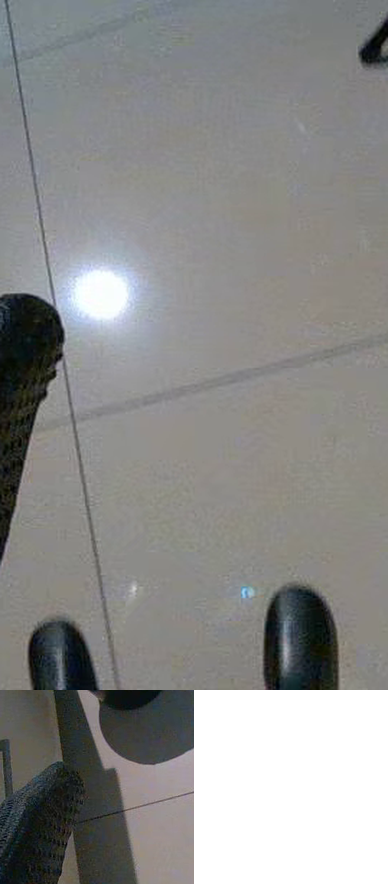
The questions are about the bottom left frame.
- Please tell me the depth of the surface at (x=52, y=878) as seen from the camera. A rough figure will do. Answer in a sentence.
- It's 9 cm away.
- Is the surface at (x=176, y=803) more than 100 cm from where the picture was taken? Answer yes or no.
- No.
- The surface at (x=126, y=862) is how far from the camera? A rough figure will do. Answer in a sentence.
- I'd say 75 cm.
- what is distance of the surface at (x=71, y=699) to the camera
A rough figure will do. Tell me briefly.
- Roughly 88 cm from the viewpoint.
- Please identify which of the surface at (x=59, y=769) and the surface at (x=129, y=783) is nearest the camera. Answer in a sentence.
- It's the surface at (x=59, y=769).
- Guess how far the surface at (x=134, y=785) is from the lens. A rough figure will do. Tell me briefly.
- Approximately 77 cm.
